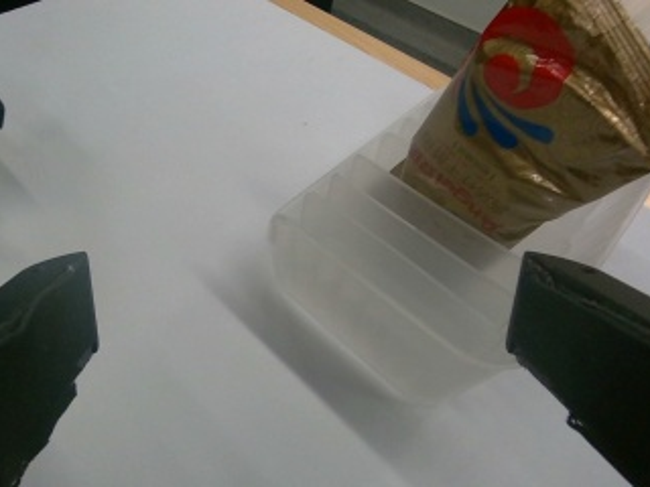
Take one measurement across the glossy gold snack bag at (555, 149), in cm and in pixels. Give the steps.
Actual size ≈ 11.2 cm
Endpoints: (496, 238), (635, 30)
Apparent size = sqrt((635 - 496)^2 + (238 - 30)^2) = 250 px
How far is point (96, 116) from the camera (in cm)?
38.9
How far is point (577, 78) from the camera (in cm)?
15.6
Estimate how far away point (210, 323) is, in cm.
27.9
